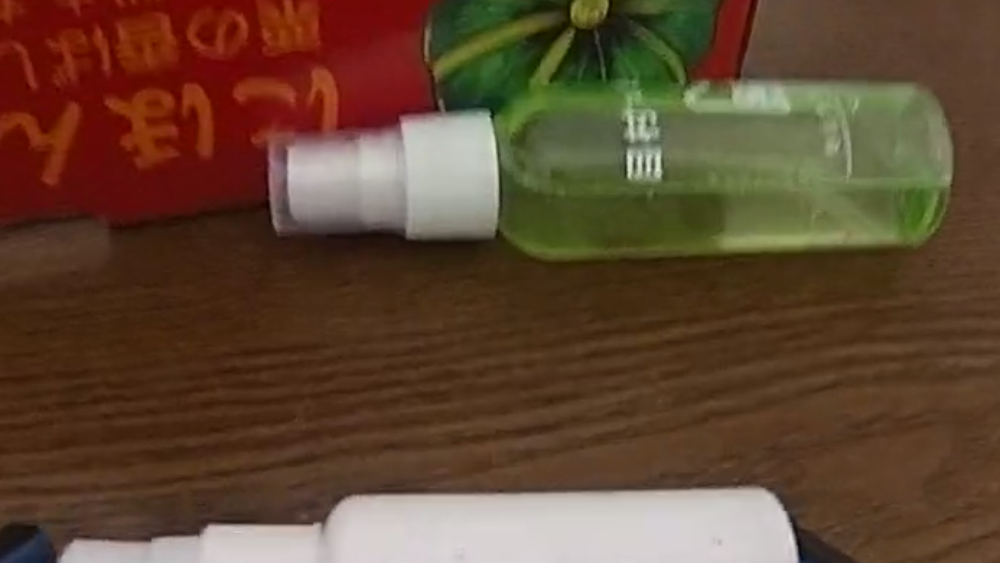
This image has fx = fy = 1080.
**Question:** What's the camera's distance to the green spray bottle?
[1] 72.9 centimeters
[2] 36.6 centimeters
[3] 145.2 centimeters
[4] 18.4 centimeters
**Answer:** [4] 18.4 centimeters

**Question:** teleop here, will the green spray bottle fit between the pads at 1.5 centimeters open?
[1] No
[2] Yes
**Answer:** [1] No

